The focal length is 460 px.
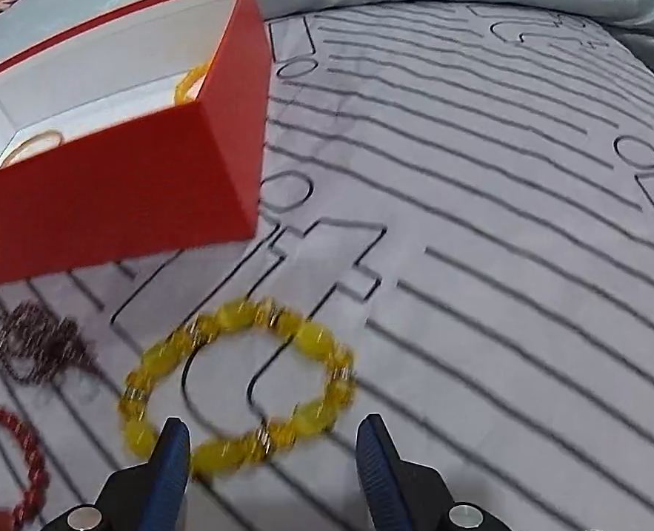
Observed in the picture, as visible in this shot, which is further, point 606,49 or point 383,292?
point 606,49

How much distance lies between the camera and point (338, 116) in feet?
0.752

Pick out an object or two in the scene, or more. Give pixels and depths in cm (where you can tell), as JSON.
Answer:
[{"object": "box", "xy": [78, 191], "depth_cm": 15.4}, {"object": "yellow bracelet", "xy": [237, 387]}, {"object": "grey striped sheet", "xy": [529, 339], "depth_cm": 14.0}]

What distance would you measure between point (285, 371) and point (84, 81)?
11.07 inches

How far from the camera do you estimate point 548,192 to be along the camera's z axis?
0.177 metres

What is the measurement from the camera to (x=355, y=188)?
0.194 meters

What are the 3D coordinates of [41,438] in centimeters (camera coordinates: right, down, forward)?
(-10.8, 6.5, 14.1)

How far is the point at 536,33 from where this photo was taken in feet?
0.899

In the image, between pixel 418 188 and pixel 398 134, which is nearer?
pixel 418 188

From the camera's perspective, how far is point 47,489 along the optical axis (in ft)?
0.421

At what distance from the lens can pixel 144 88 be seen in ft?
0.974

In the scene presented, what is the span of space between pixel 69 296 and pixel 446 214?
0.543 ft

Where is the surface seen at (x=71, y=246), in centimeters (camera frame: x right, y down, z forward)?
(-11.0, -1.1, 17.8)

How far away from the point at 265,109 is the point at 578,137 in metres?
0.164

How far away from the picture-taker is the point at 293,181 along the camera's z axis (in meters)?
0.203

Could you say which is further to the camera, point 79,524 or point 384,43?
point 384,43

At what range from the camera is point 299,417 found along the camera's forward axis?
0.441 feet

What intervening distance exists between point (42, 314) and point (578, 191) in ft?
0.781
